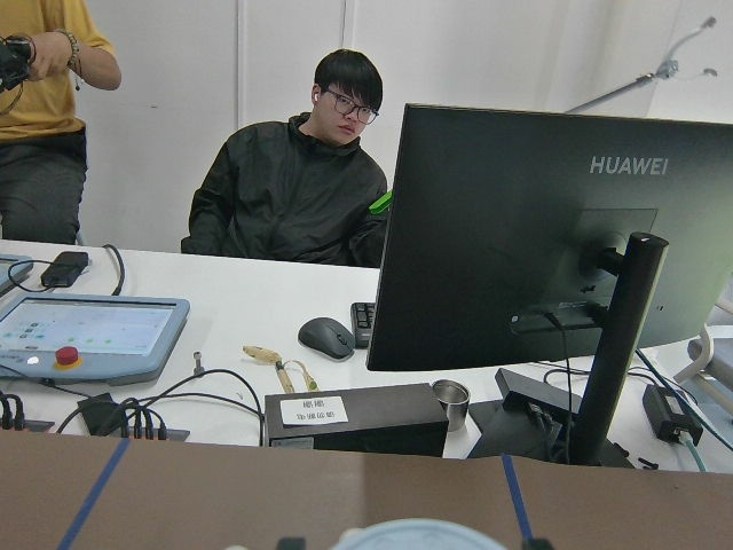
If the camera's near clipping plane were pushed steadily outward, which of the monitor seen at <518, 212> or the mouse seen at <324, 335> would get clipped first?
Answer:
the monitor
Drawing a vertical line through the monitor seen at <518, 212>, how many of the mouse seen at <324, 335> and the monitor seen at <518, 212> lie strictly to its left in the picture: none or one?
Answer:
one
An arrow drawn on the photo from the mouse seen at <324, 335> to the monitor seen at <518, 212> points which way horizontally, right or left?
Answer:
right
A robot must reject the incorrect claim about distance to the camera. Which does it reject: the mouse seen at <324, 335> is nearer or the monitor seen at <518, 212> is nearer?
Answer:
the mouse is nearer
